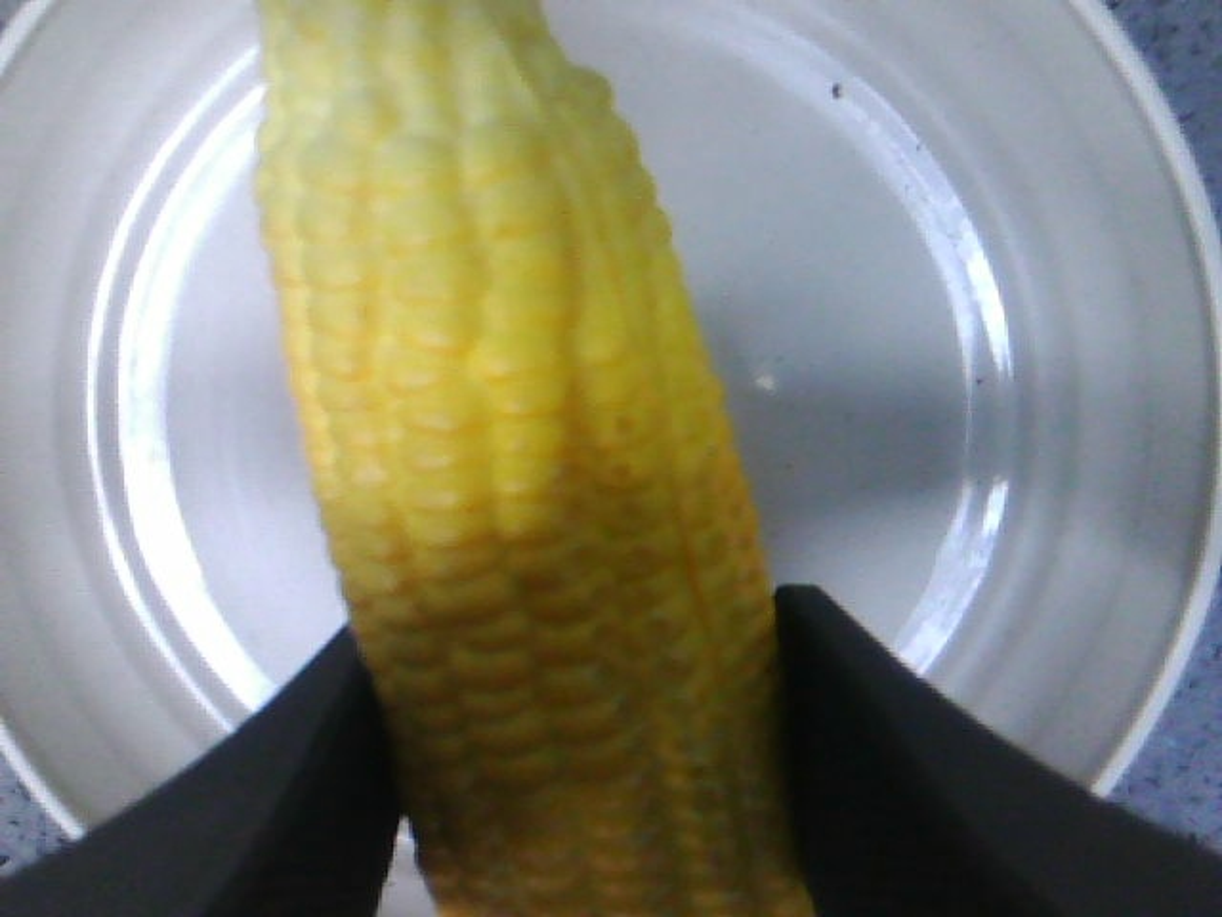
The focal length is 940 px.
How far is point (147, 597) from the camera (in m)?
0.169
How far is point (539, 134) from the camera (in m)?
0.084
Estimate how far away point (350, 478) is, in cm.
8.8
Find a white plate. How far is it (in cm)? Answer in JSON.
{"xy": [948, 237], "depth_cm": 14.8}
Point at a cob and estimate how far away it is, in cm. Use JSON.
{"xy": [531, 488], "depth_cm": 8.6}
